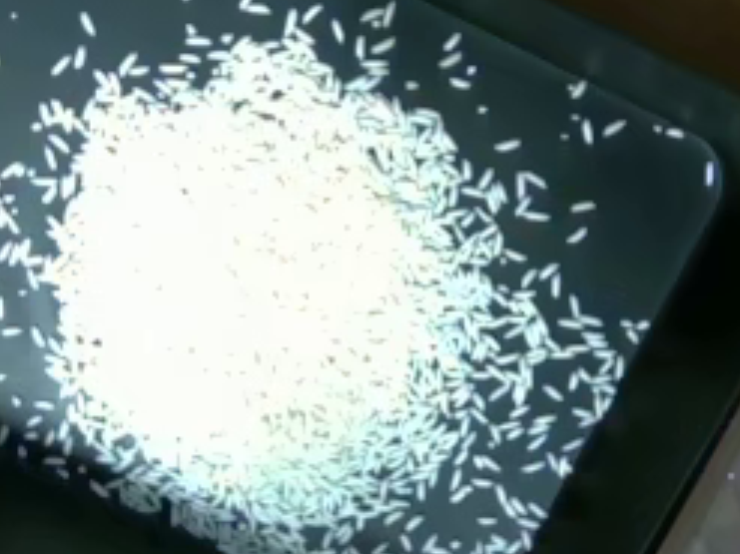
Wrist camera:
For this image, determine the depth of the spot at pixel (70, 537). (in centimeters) 27.3 cm from the camera.
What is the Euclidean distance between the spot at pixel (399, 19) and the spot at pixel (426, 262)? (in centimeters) Close to 6.5 cm.
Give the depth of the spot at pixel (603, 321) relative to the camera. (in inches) I'd say 10.8 in.
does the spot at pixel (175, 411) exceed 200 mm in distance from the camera Yes.
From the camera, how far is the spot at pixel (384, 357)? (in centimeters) Approximately 27.4 cm.
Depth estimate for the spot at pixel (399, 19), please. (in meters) The spot at pixel (399, 19) sits about 0.252 m away.
